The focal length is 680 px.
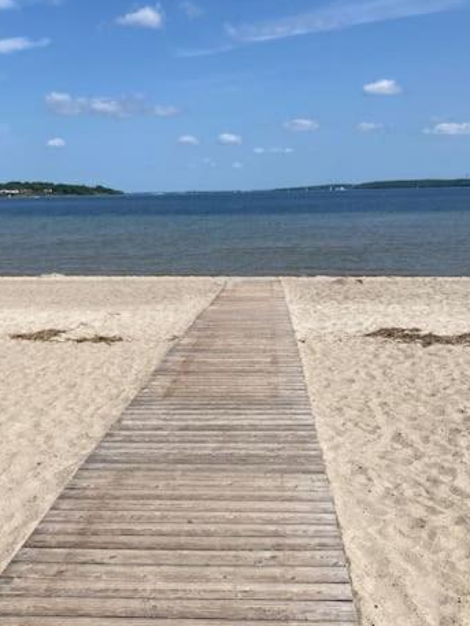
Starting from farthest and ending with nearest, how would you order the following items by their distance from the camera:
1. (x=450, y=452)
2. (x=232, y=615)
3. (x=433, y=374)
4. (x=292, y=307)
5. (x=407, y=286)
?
(x=407, y=286)
(x=292, y=307)
(x=433, y=374)
(x=450, y=452)
(x=232, y=615)

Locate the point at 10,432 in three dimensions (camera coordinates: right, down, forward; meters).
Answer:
(-2.58, 1.37, 7.81)

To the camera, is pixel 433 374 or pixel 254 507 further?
pixel 433 374

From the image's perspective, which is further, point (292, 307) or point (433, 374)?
point (292, 307)

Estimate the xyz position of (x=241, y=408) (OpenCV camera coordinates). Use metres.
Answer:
(0.08, 1.09, 7.87)

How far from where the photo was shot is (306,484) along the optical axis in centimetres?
579

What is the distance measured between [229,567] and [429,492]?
7.77ft

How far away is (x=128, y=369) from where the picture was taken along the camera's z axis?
1070 cm

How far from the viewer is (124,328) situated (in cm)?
1451

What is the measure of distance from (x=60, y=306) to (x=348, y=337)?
28.1ft

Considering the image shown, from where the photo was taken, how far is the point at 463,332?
1371cm

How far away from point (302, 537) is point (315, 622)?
3.21 ft

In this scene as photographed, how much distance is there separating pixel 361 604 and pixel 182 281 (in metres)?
19.2

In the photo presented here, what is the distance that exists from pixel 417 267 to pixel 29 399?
22641 millimetres

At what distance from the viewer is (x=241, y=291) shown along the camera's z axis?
1915 centimetres

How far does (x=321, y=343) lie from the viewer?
41.3ft

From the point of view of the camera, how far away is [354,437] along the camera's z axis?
24.4 ft

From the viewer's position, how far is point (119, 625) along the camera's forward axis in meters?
3.84

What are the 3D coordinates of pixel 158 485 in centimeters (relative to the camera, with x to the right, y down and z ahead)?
(-64, 144, 574)

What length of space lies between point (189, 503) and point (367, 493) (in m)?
1.62

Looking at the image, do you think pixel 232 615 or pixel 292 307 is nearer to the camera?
pixel 232 615

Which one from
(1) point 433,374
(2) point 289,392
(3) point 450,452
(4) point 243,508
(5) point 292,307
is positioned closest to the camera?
(4) point 243,508

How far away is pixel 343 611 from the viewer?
4.03m
